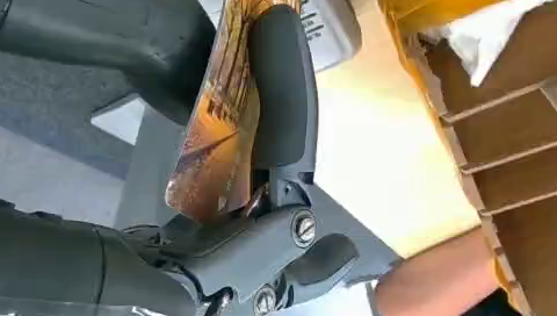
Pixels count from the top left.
Query: closest to cam between pixel <497, 192> and pixel <64, 113>?
Result: Pixel <497, 192>.
Query: Determine whether pixel <485, 23> is positioned farther from the camera than pixel <368, 245>. Reply YES or NO.
Result: NO.
Query: What's the camera depth reading for pixel <533, 40>? Roughly is fine.
Result: 162 millimeters.
Query: Tell me how far into the scene pixel <92, 146> sits, measured from the camera. Roughly is fine.
Result: 1676 millimeters.
Query: please estimate depth for pixel <317, 29>
Roughly is fine.
Result: 186 millimeters.
Query: Determine the distance from pixel <92, 146> to pixel <533, 40>. Roughly is fine.
Result: 1675 millimeters.
